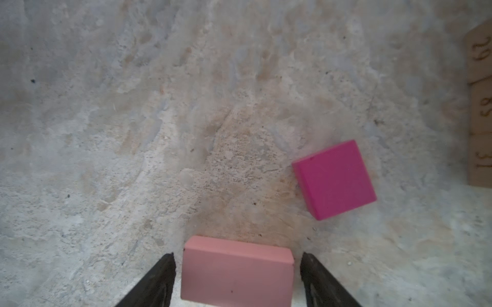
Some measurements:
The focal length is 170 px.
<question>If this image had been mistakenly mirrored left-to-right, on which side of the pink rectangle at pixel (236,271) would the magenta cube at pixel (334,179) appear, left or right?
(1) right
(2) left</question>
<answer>2</answer>
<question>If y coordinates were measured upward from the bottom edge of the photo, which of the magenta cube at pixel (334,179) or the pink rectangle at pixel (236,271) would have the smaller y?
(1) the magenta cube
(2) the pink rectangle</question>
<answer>2</answer>
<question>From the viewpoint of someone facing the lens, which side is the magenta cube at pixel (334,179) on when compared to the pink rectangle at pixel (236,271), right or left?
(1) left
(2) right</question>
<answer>1</answer>
